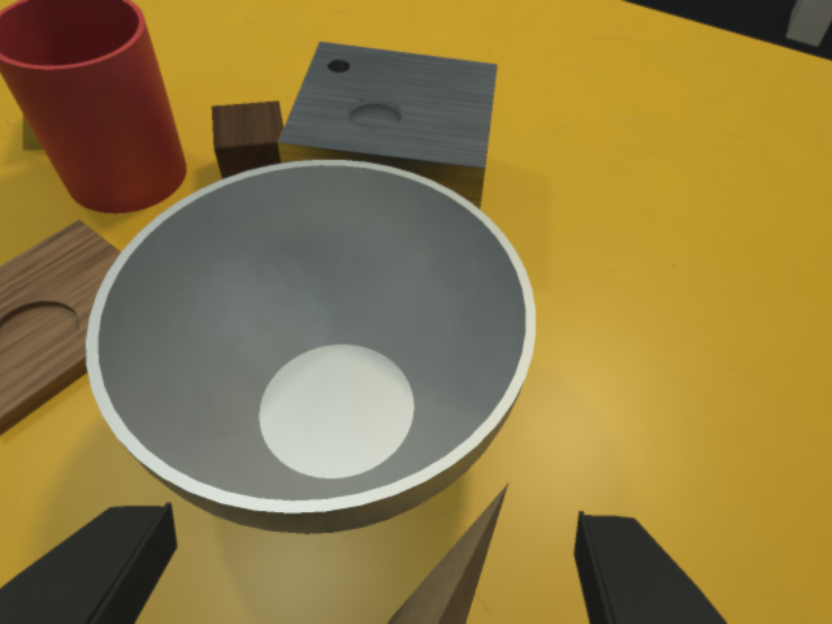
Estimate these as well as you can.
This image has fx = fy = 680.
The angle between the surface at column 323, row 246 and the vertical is 26 deg.
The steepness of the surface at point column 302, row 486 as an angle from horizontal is 41 deg.
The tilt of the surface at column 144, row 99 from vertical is 1 deg.
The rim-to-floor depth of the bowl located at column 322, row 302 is 8.3cm.
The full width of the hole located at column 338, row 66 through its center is 1.3cm.
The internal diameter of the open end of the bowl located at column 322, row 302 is 16.3cm.
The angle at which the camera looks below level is 53 deg.
